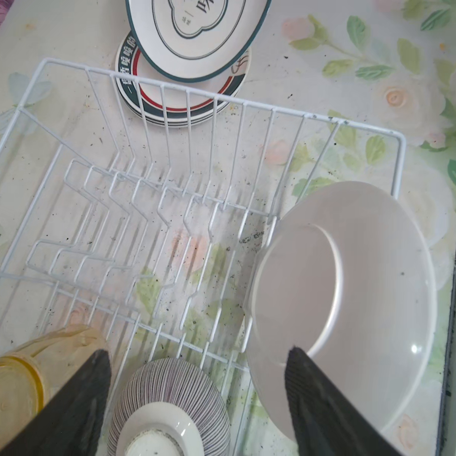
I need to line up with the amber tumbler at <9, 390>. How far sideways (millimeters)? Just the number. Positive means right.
-132
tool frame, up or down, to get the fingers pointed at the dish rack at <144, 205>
down
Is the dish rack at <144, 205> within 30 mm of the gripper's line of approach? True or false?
False
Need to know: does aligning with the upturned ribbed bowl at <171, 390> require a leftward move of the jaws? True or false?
True
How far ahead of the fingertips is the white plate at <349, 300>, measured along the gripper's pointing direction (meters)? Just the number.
0.049
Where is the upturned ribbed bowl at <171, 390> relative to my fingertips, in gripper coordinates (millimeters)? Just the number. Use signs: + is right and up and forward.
(-21, -129, 71)
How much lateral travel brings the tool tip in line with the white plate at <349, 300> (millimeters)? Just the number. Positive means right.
88
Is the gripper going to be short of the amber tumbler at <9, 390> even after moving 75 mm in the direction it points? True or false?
False
